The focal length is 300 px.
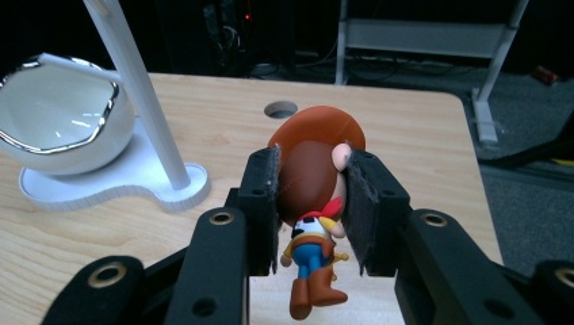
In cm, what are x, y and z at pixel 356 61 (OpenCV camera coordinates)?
(47.0, -67.3, 196.6)

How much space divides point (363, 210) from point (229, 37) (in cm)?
189.2

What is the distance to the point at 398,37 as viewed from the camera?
1.453m

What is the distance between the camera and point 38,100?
334 millimetres

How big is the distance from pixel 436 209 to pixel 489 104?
1.635m

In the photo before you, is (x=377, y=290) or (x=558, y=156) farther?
(x=558, y=156)

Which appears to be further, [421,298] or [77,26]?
[77,26]

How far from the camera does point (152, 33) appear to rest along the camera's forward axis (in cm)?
147.6

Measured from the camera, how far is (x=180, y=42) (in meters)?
1.538

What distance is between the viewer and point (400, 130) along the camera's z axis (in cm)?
37.8

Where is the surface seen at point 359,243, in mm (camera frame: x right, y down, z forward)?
(22, 24, 87)

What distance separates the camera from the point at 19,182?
0.338 metres

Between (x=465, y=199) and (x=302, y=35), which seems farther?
(x=302, y=35)

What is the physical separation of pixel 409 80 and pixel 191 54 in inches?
49.41

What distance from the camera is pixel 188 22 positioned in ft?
4.877

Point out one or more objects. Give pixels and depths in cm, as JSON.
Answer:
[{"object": "bowl", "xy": [61, 127], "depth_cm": 35.8}, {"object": "small cowboy figurine", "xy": [314, 178], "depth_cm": 9.8}]

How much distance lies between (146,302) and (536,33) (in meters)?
2.263

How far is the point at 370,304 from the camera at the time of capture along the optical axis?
0.224 meters
